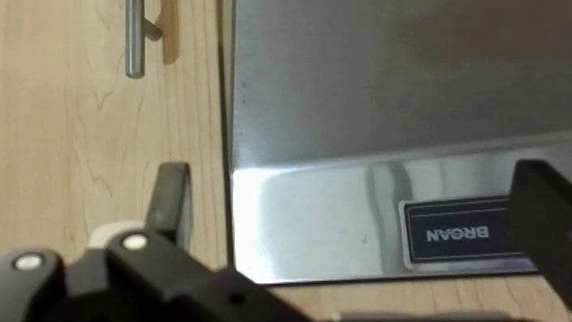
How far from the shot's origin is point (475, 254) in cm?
30.7

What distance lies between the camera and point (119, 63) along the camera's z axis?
0.394m

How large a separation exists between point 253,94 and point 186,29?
0.122 metres

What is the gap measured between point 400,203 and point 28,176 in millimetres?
250

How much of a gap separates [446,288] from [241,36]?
16.4cm

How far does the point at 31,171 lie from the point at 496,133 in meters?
0.295

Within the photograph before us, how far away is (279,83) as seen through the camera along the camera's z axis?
10.94 inches

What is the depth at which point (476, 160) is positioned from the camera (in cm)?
31.5

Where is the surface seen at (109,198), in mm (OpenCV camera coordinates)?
(-113, 24, 376)

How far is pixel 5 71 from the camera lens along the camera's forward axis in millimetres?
422

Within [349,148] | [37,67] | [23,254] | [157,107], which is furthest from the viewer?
[37,67]

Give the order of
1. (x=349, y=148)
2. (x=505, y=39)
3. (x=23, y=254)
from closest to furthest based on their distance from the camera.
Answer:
(x=23, y=254), (x=505, y=39), (x=349, y=148)

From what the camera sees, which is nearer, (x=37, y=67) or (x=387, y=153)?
(x=387, y=153)

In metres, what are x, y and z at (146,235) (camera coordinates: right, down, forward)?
(-0.027, 0.015, 0.116)

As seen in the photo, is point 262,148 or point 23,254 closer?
point 23,254

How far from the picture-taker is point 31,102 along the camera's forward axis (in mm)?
409

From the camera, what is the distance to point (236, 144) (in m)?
0.326

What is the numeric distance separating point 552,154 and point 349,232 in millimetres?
108

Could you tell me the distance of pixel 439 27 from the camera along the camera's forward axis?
24.5 cm

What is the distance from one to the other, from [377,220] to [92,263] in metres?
0.226

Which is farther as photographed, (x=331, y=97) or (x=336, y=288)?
(x=336, y=288)

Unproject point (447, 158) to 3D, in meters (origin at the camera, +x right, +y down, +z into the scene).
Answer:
(0.084, -0.002, 0.318)

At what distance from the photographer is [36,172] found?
39.7 centimetres
